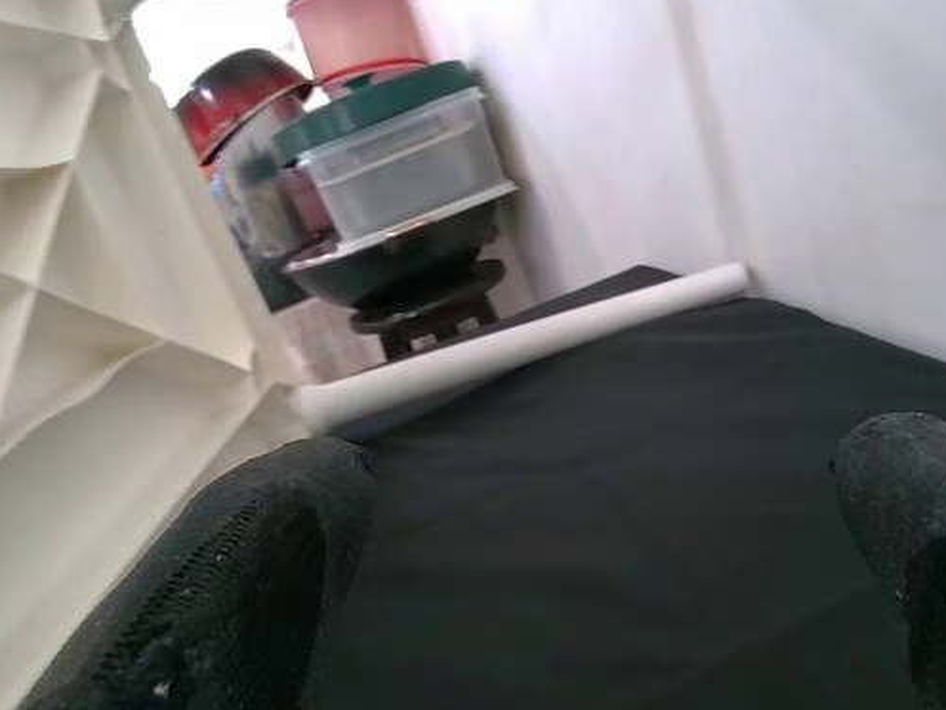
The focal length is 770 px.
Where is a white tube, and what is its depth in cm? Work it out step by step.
Location: (344, 401)
Endpoints: (300, 413), (749, 283)
Apparent size = √((749 − 300)² + (413 − 283)²) = 467 px
Real size ≈ 43.7 cm
Depth = focal length × real size / apparent size = 770 × 43.7 / 467 = 72.1 cm
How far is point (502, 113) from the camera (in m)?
1.17
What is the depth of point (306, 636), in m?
0.08
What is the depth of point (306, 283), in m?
1.12
